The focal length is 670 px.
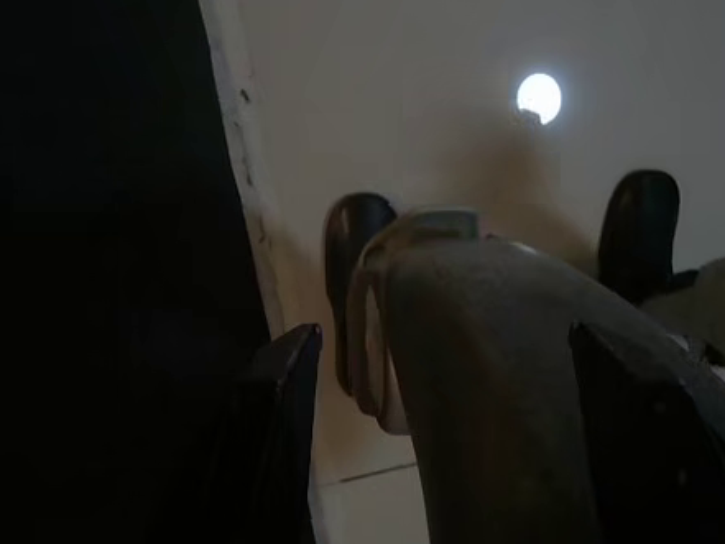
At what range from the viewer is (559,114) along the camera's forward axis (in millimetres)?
599

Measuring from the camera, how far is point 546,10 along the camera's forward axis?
586mm

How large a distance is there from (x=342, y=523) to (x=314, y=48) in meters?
0.422

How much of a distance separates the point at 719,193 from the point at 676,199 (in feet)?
0.219

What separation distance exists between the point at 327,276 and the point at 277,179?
9.2 cm

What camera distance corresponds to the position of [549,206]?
0.608m

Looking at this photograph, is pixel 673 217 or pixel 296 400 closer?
pixel 296 400

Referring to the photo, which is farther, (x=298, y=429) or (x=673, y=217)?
(x=673, y=217)

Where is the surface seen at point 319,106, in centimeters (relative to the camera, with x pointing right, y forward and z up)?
(-3.5, 55.9, 13.8)

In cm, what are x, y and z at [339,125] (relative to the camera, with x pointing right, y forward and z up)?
(-1.9, 56.4, 12.3)

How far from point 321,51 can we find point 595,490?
510mm

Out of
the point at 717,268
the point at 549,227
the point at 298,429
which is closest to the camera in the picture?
the point at 298,429

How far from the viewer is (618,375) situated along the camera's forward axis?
0.300 feet

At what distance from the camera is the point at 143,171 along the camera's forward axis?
544mm

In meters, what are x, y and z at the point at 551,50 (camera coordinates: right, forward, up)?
(0.171, 0.595, 0.201)

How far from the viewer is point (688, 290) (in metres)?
0.472

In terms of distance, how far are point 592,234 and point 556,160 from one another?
79mm

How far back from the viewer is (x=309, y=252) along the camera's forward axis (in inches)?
22.69

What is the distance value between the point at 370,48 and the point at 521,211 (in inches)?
7.68

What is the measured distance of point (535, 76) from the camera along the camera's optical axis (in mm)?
594

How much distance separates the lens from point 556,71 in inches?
23.40

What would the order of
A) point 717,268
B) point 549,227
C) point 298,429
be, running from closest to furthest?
point 298,429
point 717,268
point 549,227

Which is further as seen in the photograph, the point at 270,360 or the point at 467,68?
the point at 467,68
